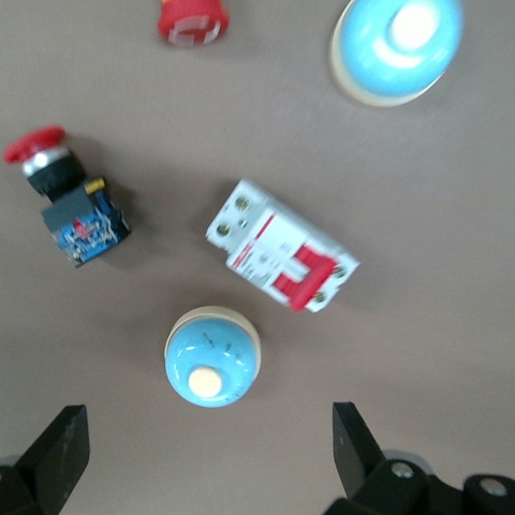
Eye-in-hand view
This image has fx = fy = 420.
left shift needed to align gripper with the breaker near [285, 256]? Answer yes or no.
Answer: no
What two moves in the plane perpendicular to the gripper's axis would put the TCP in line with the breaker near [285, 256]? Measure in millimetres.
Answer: It's 35 mm to the right and 56 mm up.
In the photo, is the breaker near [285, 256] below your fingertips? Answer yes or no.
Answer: No.
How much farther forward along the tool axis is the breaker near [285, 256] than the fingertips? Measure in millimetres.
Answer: About 43 mm along the axis.
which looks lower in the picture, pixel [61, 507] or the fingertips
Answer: In the picture, pixel [61, 507] appears lower than the fingertips.
